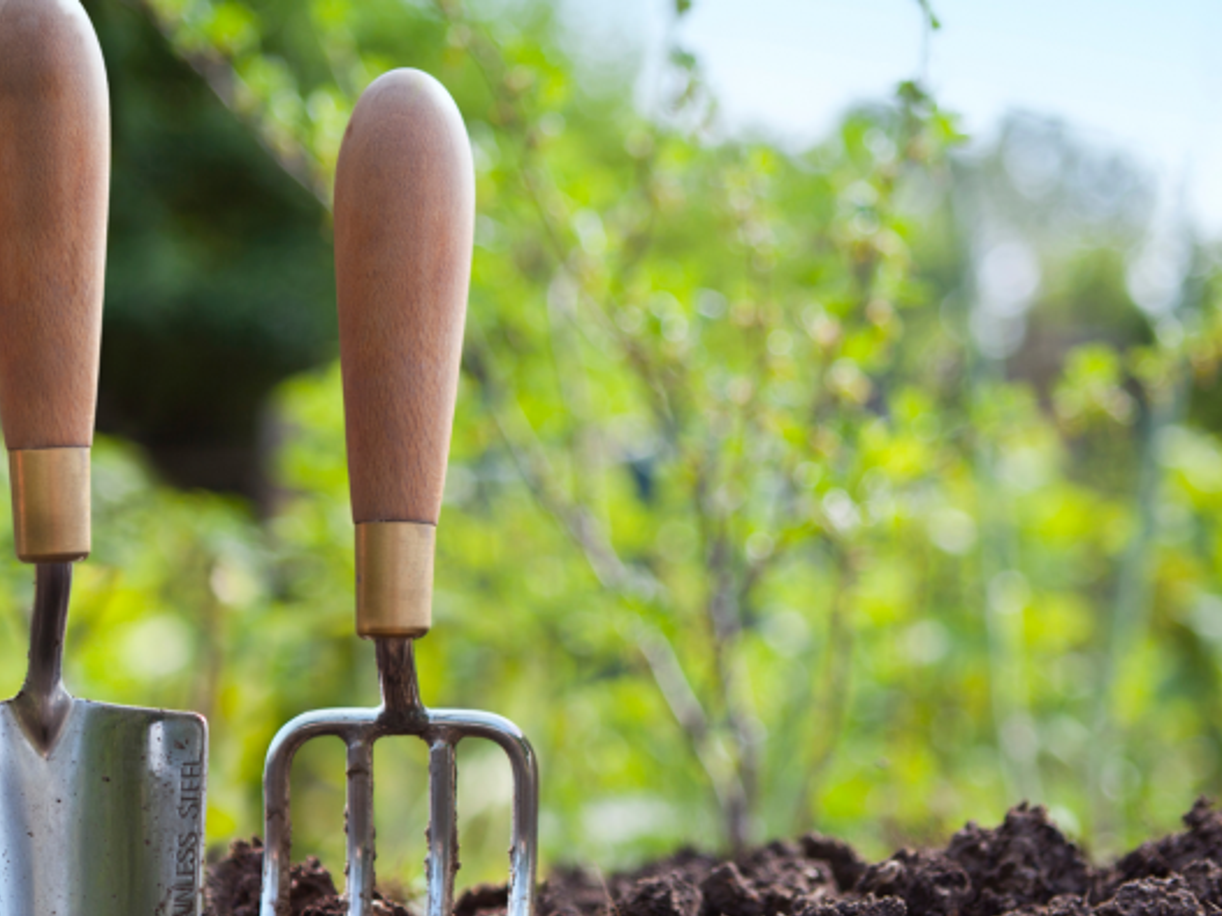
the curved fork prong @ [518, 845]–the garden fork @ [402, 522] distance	3.9 inches
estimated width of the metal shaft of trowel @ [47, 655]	0.4 inches
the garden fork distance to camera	17.3 inches
